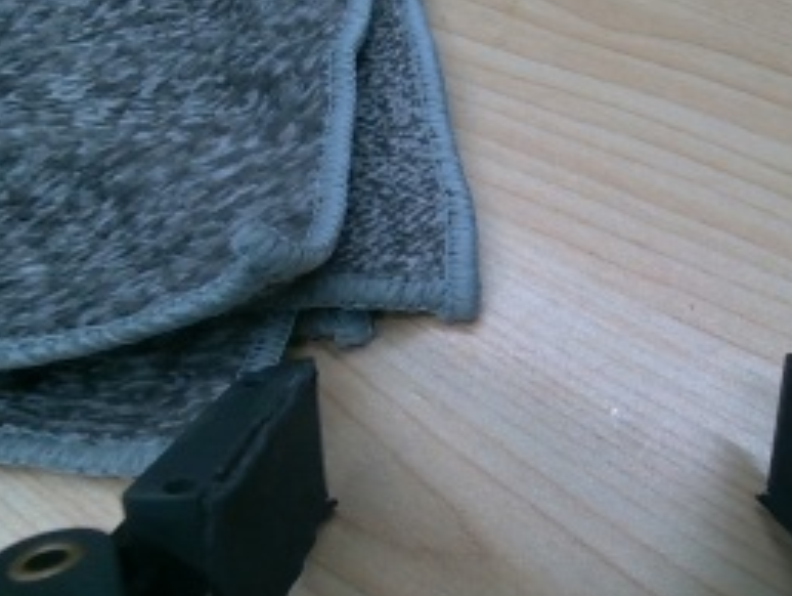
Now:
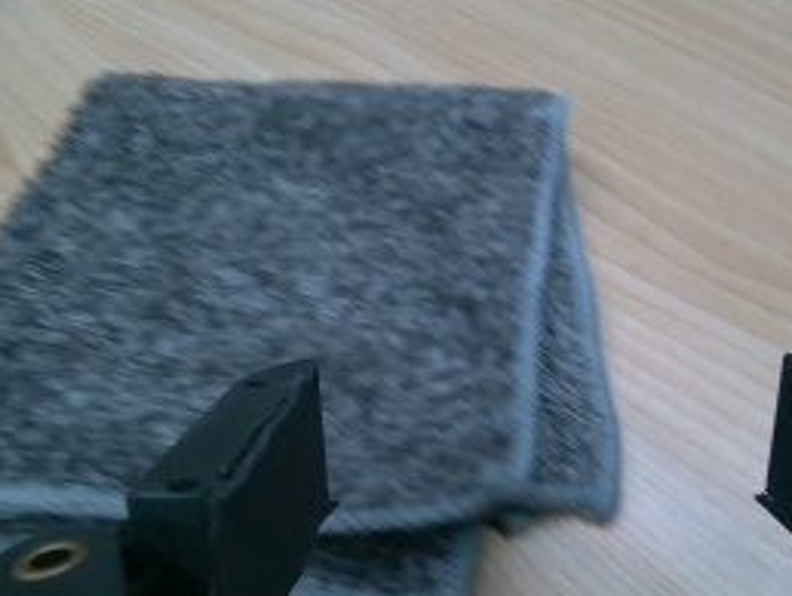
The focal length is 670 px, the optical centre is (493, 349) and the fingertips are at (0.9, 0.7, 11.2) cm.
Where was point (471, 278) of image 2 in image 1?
[271, 51]
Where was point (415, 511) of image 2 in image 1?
[166, 308]
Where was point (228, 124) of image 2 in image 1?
out of view
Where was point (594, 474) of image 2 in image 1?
[442, 263]
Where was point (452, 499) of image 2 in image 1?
[212, 283]
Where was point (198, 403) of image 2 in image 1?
out of view
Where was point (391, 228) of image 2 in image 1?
[177, 18]
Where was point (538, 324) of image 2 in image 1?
[358, 92]
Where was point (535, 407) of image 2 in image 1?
[350, 181]
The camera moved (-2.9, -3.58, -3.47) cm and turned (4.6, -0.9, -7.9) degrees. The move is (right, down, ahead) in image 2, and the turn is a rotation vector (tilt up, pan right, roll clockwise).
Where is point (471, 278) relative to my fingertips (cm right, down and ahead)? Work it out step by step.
In image 1: (271, 51)
Lens distortion: small
With the camera's turn undone = (271, 51) rotated by (-4.6, 0.9, 7.9) degrees = (327, 89)
Shift in y = 89 - 278 = -189 px
Pixels from centre = 89 - 349 = -260 px
Depth = (focal length * move down - pixels from centre * move ahead) / shift = (670 * (-3.58) - (-260) * (-3.47)) / (-189) = (-2398.6 - 902.2) / (-189) = -3300.8 / (-189) = 17.5 cm
Right of the camera = (x - centre x) * depth / focal length = (471 - 493) * 17.5 / 670 = -0.6 cm
Down from the camera = (y - centre y) * depth / focal length = (278 - 349) * 17.5 / 670 = -1.9 cm
From the fingertips = (right, down, depth) - fingertips = (-0.6, -1.9, 17.5) - (0.9, 0.7, 11.2) = (-1.5, -2.6, 6.3) cm
Between the fingers? no
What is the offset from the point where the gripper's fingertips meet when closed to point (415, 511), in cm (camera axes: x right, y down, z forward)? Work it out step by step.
In image 1: (166, 308)
Lens distortion: small
With the camera's turn undone = (166, 308) rotated by (-4.6, 0.9, 7.9) degrees = (185, 318)
Shift in x = 185 - 415 = -230 px
Pixels from centre = 185 - 493 = -308 px
Depth = (focal length * move right - pixels from centre * move ahead) / shift = (670 * (-2.9) - (-308) * (-3.47)) / (-230) = (-1943 - 1068.76) / (-230) = -3011.76 / (-230) = 13.1 cm
Right of the camera = (x - centre x) * depth / focal length = (415 - 493) * 13.1 / 670 = -1.5 cm
Down from the camera = (y - centre y) * depth / focal length = (511 - 349) * 13.1 / 670 = 3.2 cm
From the fingertips = (right, down, depth) - fingertips = (-1.5, 3.2, 13.1) - (0.9, 0.7, 11.2) = (-2.4, 2.5, 1.9) cm
Between the fingers? no
